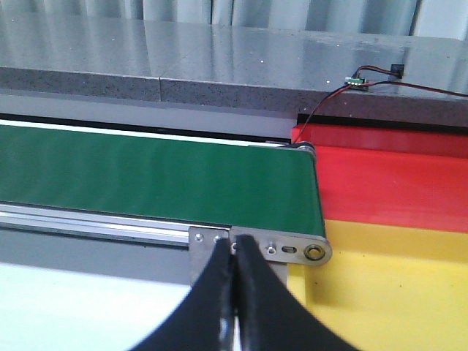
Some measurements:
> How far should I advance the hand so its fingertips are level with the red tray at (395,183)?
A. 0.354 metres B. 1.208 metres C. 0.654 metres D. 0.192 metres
A
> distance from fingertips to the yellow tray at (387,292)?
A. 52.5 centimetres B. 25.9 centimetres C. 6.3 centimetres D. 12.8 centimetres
B
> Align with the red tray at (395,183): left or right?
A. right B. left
A
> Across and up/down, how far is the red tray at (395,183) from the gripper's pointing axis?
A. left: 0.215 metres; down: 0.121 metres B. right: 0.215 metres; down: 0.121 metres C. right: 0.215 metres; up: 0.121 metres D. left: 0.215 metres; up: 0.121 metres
B
